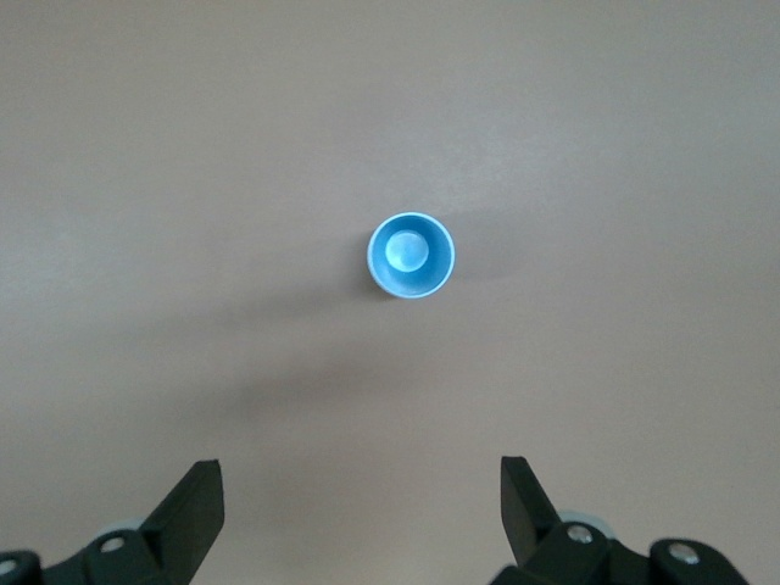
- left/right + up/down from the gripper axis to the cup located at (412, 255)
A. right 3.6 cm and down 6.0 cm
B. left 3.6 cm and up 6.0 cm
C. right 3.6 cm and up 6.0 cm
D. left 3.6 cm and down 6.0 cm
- C.
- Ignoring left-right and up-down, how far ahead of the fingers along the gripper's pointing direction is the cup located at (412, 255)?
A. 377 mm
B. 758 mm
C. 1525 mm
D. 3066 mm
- A.
